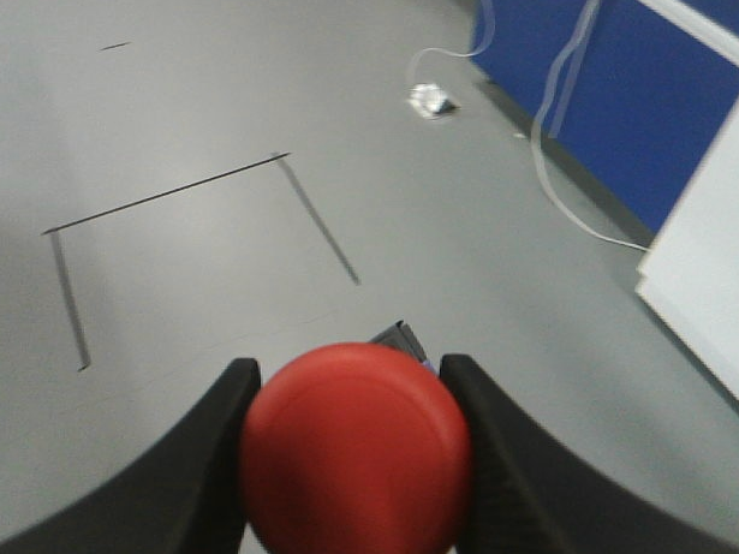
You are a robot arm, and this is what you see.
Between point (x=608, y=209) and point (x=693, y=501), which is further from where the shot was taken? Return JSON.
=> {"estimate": "point (x=608, y=209)"}
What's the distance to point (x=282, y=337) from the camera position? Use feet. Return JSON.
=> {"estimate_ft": 4.2}
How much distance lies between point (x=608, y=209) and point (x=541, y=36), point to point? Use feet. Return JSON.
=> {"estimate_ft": 1.5}
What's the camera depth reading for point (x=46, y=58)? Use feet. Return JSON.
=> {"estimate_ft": 6.2}
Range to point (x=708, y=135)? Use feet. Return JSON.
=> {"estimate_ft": 3.7}
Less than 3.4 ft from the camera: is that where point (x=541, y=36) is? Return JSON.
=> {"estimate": false}
